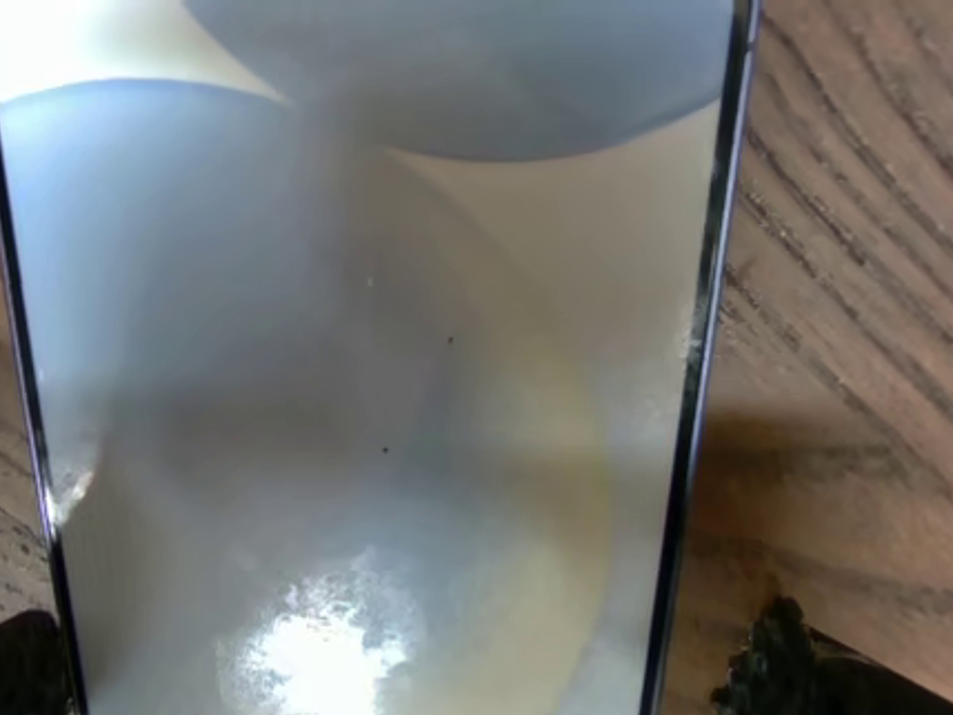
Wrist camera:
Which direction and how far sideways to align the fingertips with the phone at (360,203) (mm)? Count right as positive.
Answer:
-5
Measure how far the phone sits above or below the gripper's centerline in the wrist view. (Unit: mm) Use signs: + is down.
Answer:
-58
